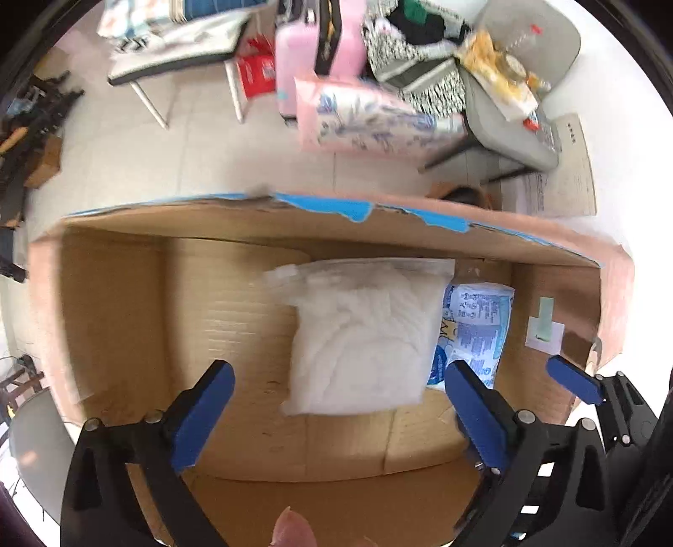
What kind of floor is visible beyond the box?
The floor is covered in pale tiles.

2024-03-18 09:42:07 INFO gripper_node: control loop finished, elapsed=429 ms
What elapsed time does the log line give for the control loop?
The log line gives an elapsed time of 429 ms.

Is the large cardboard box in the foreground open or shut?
The large cardboard box is open at the top.

Checking: how far is the surface at 331,99 from the open brown cardboard box near 126,295?
24.4 inches

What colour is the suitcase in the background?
The suitcase is pink.

